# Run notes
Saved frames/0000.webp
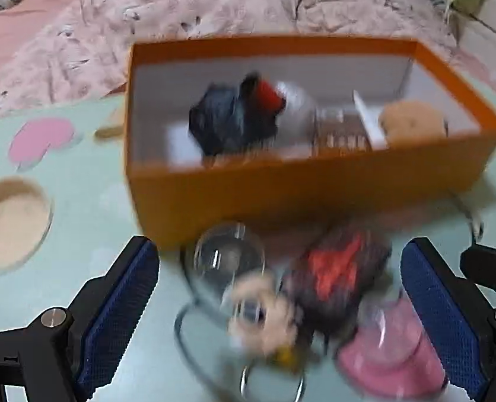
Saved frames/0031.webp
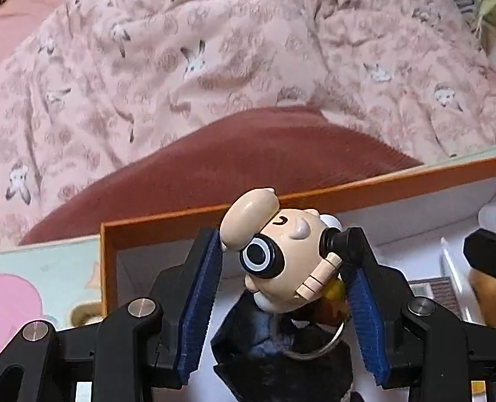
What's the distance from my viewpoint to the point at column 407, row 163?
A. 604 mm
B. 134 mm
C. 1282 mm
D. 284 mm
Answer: D
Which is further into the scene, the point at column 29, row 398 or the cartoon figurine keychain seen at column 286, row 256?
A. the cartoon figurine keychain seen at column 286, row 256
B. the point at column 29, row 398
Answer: A
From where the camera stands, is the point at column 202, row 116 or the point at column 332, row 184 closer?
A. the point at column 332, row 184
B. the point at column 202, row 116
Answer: A
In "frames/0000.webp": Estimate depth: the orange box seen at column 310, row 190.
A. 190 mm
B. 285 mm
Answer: A
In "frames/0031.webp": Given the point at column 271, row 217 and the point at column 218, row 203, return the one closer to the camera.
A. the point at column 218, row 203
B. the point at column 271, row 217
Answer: B
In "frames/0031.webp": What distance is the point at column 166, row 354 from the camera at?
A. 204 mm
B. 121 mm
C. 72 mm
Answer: C
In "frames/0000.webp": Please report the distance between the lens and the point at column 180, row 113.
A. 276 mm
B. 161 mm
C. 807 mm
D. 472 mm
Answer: A
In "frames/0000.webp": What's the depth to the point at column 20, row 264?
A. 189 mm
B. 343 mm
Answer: A
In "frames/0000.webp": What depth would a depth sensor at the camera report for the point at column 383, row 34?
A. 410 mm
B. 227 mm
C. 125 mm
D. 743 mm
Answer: D
